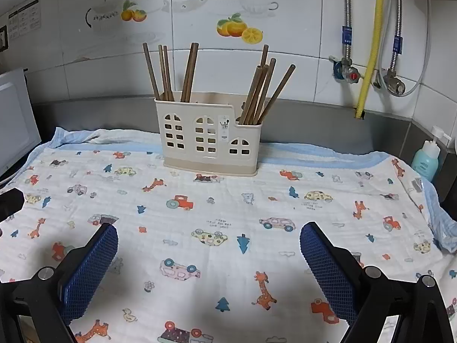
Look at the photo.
I'd like the distance from the camera to the utensil holder @ (200, 133). Reply in plain English.
Answer:
That's 41.5 centimeters.
Can I get the width of the utensil holder @ (200, 133)? Reply in plain English.
Answer:
Looks like 18.9 centimeters.
How distant is the cloth @ (208, 299) from the utensil holder @ (200, 133)? Reply in plain English.
Answer:
That's roughly 27.7 centimeters.
